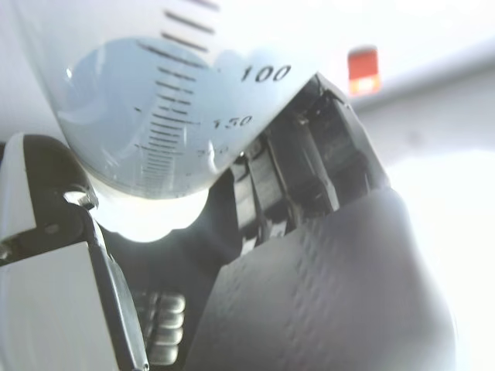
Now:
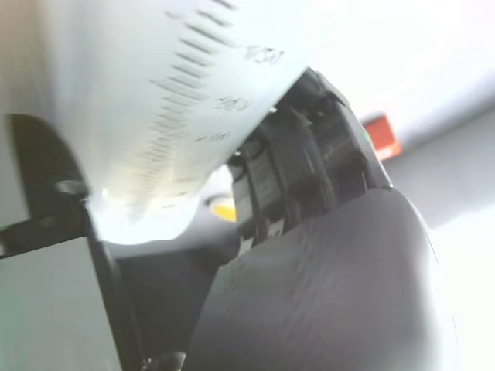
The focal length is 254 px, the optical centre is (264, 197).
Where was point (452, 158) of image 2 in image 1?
[421, 118]
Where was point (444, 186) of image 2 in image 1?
[407, 142]
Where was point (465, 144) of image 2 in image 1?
[436, 109]
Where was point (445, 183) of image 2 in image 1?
[408, 139]
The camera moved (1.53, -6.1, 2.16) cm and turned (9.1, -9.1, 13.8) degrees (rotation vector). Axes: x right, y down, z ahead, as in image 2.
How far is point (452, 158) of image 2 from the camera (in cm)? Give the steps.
In image 1: (421, 118)
Lens distortion: small
With the camera's turn undone = (421, 118) rotated by (-9.1, 9.1, -13.8) degrees = (452, 112)
Disparity in y = 112 - 158 = -46 px
Pixels from centre = 112 - 197 = -85 px
Depth = (focal length * move down - pixels from centre * move ahead) / disparity = (254 * (-6.1) - (-85) * 2.16) / (-46) = (-1549.4 - (-183.6)) / (-46) = -1365.8 / (-46) = 29.7 cm
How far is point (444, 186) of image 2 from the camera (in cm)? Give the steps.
In image 1: (407, 142)
Lens distortion: small
With the camera's turn undone = (407, 142) rotated by (-9.1, 9.1, -13.8) degrees = (445, 140)
Disparity in y = 140 - 186 = -46 px
Pixels from centre = 140 - 197 = -57 px
Depth = (focal length * move down - pixels from centre * move ahead) / disparity = (254 * (-6.1) - (-57) * 2.16) / (-46) = (-1549.4 - (-123.12)) / (-46) = -1426.28 / (-46) = 31.0 cm
